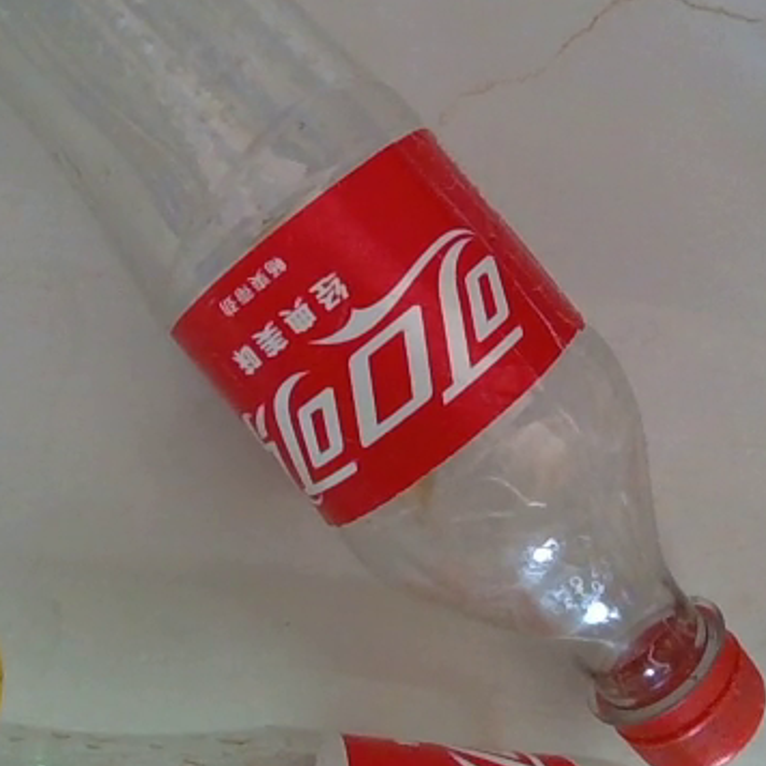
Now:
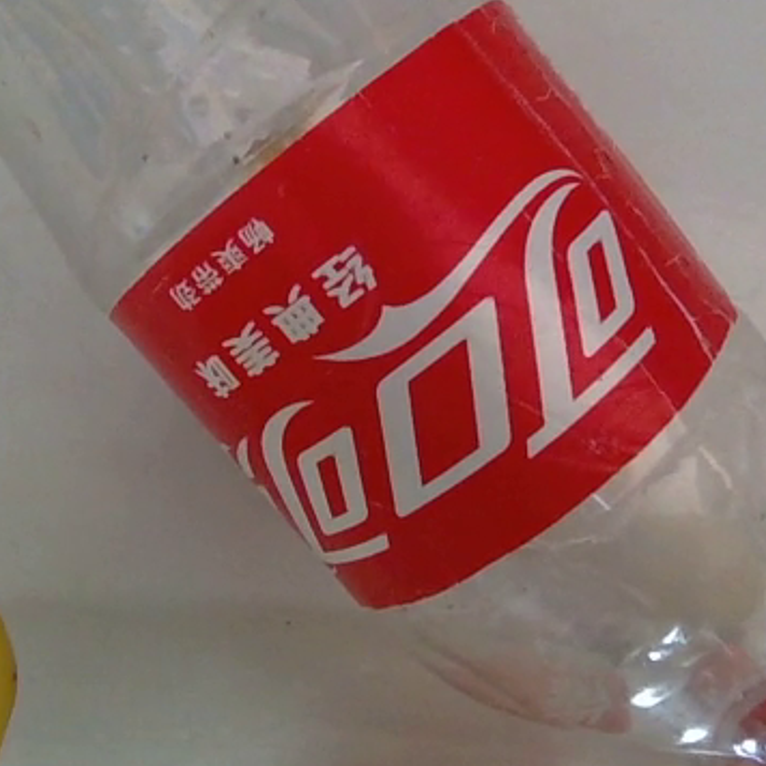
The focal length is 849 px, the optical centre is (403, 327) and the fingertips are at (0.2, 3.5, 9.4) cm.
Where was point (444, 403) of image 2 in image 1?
[390, 369]
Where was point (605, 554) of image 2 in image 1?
[496, 472]
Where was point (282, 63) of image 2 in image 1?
[290, 167]
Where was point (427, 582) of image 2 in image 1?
[380, 494]
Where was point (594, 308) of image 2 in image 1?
[483, 312]
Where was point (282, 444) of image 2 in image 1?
[288, 402]
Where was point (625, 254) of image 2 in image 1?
[502, 281]
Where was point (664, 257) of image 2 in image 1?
[531, 286]
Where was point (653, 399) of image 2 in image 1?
[522, 369]
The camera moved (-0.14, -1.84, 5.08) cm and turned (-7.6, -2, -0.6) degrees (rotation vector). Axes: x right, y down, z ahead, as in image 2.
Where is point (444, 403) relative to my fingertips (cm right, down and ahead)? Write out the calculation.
In image 1: (390, 369)
Lens distortion: small
With the camera's turn undone = (390, 369) rotated by (7.6, 2, 0.6) degrees = (420, 256)
Shift in y = 256 − 403 = -147 px
Pixels from centre = 256 − 327 = -71 px
Depth = (focal length × move down − pixels from centre × move ahead) / shift = (849 × (-1.84) − (-71) × 5.08) / (-147) = (-1562.16 − (-360.68)) / (-147) = -1201.48 / (-147) = 8.2 cm
Right of the camera = (x − centre x) × depth / focal length = (444 − 403) × 8.2 / 849 = 0.4 cm
Down from the camera = (y − centre y) × depth / focal length = (403 − 327) × 8.2 / 849 = 0.7 cm
Offset = (right, down, depth) − fingertips = (0.4, 0.7, 8.2) − (0.2, 3.5, 9.4) = (0.2, -2.8, -1.2) cm
Would closing now pinch that exact spot? no
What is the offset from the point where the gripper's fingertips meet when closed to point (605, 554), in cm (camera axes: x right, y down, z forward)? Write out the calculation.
In image 1: (496, 472)
Lens distortion: small
With the camera's turn undone = (496, 472) rotated by (7.6, 2, 0.6) degrees = (524, 359)
Shift in y = 359 − 554 = -195 px
Pixels from centre = 359 − 327 = 32 px
Depth = (focal length × move down − pixels from centre × move ahead) / shift = (849 × (-1.84) − 32 × 5.08) / (-195) = (-1562.16 − 162.56) / (-195) = -1724.72 / (-195) = 8.8 cm
Right of the camera = (x − centre x) × depth / focal length = (605 − 403) × 8.8 / 849 = 2.1 cm
Down from the camera = (y − centre y) × depth / focal length = (554 − 327) × 8.8 / 849 = 2.4 cm
Offset = (right, down, depth) − fingertips = (2.1, 2.4, 8.8) − (0.2, 3.5, 9.4) = (1.9, -1.1, -0.6) cm
Would closing now pinch that exact spot? maybe
